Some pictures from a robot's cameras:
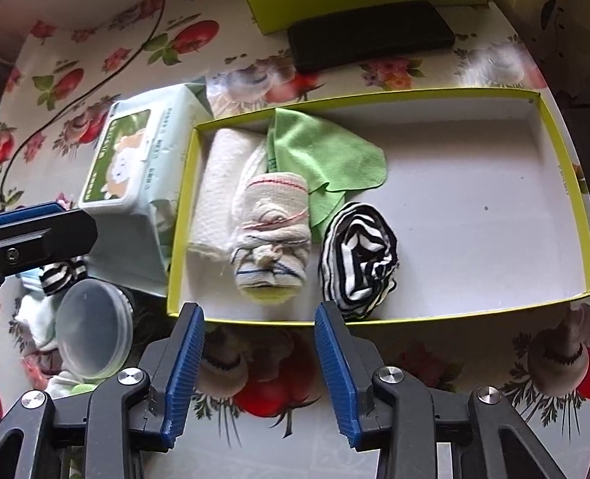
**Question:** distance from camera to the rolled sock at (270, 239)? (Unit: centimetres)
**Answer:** 19.3 cm.

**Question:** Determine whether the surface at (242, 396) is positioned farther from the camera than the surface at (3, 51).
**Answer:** No.

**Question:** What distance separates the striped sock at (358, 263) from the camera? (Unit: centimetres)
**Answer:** 19.0 cm.

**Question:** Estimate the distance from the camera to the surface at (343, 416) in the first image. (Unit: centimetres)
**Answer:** 7.9 cm.

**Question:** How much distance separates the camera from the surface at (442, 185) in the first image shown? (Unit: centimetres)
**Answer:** 22.1 cm.

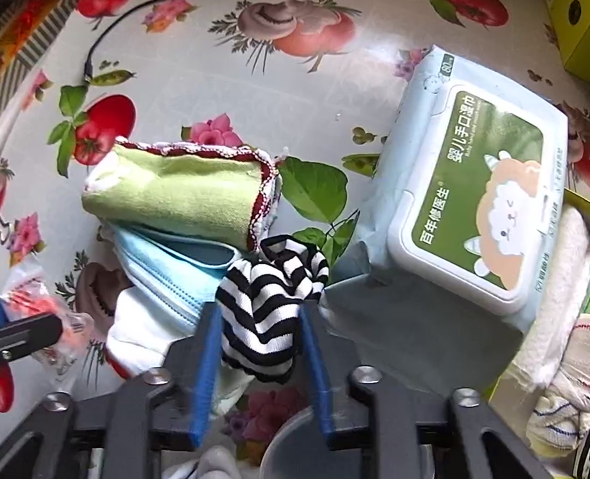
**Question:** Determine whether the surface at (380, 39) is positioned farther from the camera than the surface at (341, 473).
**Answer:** Yes.

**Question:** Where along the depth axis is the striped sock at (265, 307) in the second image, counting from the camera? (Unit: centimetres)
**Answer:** 12.0 cm.

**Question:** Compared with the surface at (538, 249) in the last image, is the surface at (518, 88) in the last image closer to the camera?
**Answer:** No.

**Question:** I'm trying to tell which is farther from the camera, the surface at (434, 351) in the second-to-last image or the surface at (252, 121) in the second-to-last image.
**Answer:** The surface at (252, 121) in the second-to-last image.

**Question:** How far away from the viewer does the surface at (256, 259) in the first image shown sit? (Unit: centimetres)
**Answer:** 19.1 cm.

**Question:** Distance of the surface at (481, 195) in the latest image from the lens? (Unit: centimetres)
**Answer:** 11.8 cm.

